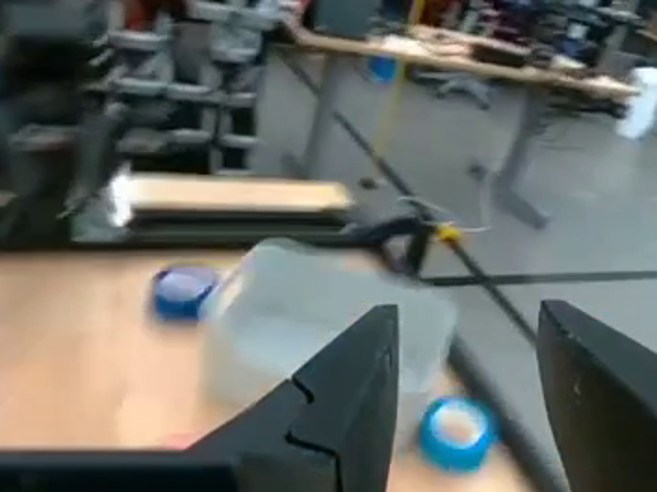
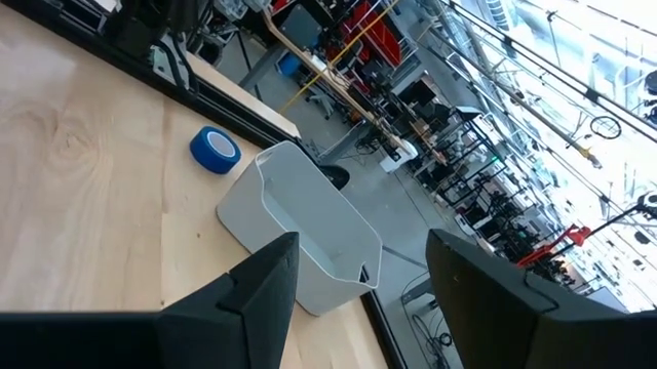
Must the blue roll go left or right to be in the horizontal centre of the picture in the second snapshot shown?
right
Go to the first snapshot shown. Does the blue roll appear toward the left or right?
right
